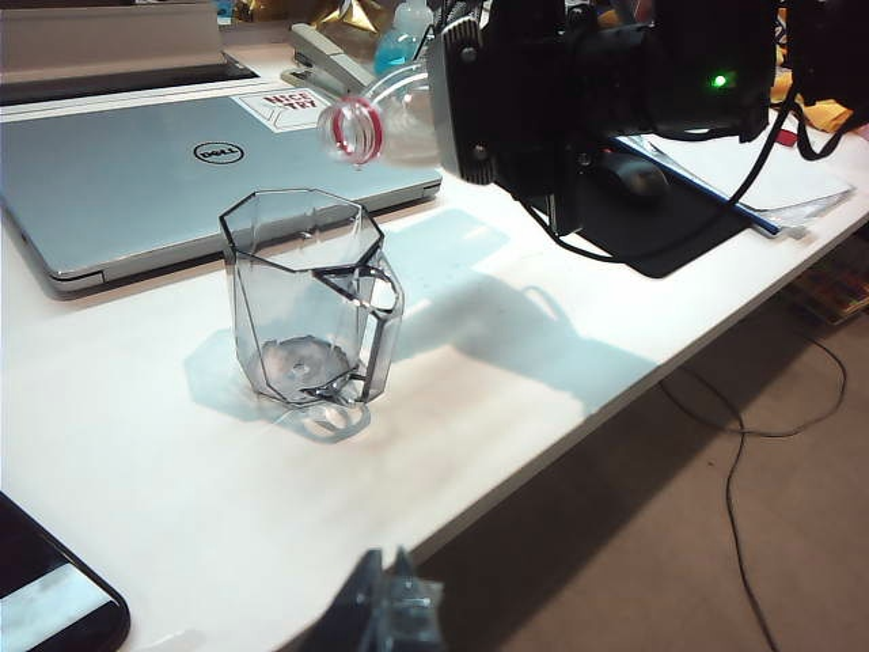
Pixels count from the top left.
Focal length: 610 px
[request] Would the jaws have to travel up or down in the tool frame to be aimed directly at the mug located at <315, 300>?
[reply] It's down in the gripper's frame.
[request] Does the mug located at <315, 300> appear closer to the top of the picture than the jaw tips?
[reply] Yes.
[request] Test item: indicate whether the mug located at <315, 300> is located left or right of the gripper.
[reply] Hmm, left.
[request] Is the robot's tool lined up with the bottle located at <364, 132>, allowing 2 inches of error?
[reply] Yes.
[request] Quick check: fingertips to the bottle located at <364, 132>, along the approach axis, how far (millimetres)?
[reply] 277 millimetres in the pointing direction.
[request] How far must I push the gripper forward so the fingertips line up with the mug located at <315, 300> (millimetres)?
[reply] Still 206 millimetres.
